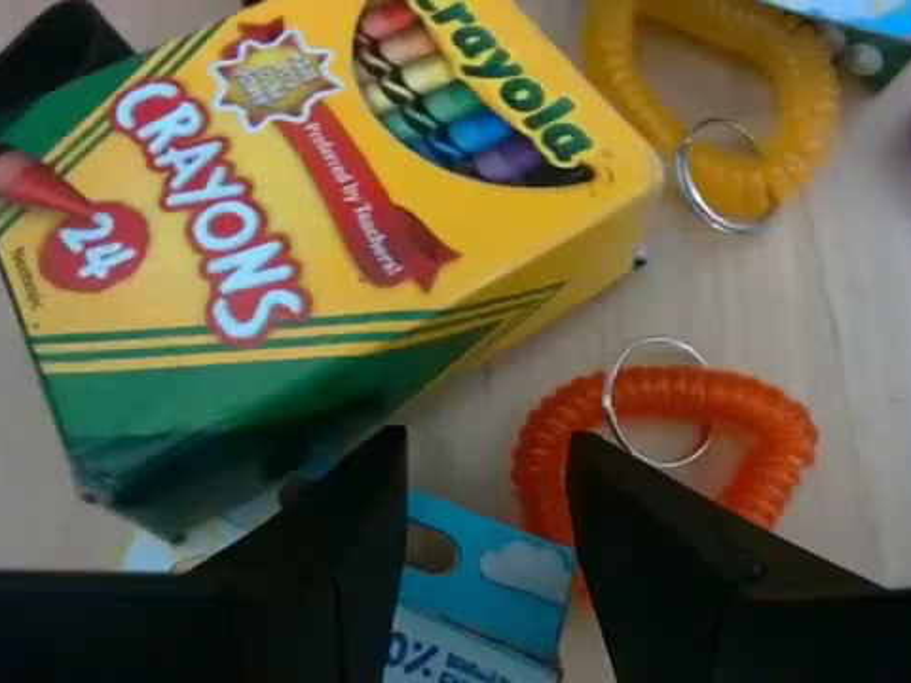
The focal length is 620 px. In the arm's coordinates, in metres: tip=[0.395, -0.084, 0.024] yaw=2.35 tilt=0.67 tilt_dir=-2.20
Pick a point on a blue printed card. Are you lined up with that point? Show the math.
Blue printed card: pixel (446, 608)
Where the gripper would land, going straight down: (482, 457)
Offset right in the image ≈ -0.006 m
Offset up in the image ≈ -0.025 m
Image right, in the arm's axes = (cos(yaw), sin(yaw)) = (cos(2.35), sin(2.35)) = (-0.703, 0.711)
Image up, in the arm's axes = (-sin(yaw), cos(yaw)) = (-0.711, -0.703)
Move = offset right · image right + offset up · image up = -0.006 · (-0.703, 0.711) + (-0.025) · (-0.711, -0.703) = (0.022, 0.013) m
Goal = tip + move = (0.395, -0.084) + (0.022, 0.013) = (0.417, -0.071) m
Length of the move = √(0.022² + 0.013²) = 0.026 m
Lined up (within 0.02 m)? 0.026 ≥ 0.02, so no
